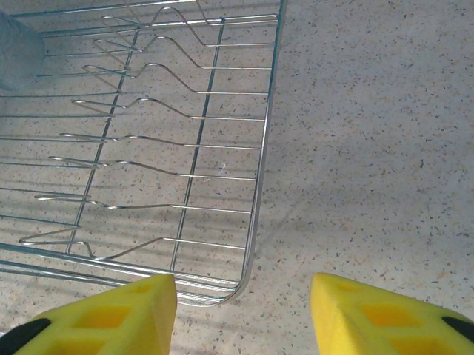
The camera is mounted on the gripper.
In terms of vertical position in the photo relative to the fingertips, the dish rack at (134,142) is further up.
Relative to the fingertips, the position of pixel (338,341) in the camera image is lower.
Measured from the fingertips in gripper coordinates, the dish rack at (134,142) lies 12 cm to the left, 3 cm down and 25 cm forward.
